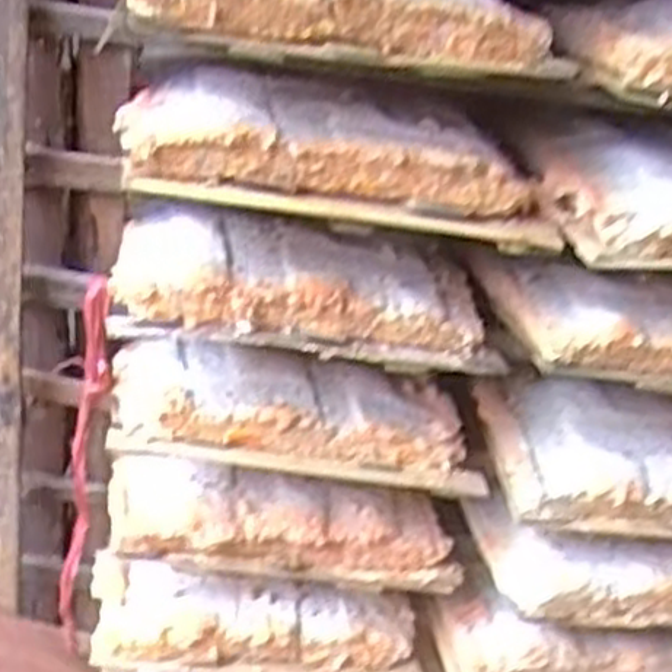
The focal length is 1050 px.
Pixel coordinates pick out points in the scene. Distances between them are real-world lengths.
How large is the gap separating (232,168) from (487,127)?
0.190 m

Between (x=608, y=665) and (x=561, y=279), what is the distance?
267 millimetres

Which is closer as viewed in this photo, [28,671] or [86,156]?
[28,671]

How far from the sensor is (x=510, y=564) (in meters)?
0.696

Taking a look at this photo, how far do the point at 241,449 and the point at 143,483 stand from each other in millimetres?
83

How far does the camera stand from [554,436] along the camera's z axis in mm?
688

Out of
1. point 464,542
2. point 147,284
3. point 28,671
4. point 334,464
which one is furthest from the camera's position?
point 464,542

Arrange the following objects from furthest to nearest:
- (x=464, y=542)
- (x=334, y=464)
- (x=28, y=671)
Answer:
(x=464, y=542) > (x=334, y=464) > (x=28, y=671)

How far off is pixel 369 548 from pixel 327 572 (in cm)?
3.2

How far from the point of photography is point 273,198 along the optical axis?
558 millimetres

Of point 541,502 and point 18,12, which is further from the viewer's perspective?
point 541,502

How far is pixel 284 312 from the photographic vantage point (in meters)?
0.599

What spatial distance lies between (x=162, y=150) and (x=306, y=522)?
0.260m

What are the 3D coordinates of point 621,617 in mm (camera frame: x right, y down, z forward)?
(185, 182, 683)

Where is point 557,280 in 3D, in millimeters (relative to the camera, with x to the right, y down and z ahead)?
(136, -34, 658)

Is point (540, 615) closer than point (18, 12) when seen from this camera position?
No

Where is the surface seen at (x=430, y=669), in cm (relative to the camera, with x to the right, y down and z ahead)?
(7.1, 24.9, 77.8)

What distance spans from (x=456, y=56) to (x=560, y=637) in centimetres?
38.9

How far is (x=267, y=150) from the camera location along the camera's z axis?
55.3 centimetres

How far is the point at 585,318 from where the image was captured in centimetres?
61.6

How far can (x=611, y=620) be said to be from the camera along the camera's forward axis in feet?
2.244

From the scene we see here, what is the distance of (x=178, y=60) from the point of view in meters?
0.638

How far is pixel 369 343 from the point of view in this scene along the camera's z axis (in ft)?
2.022
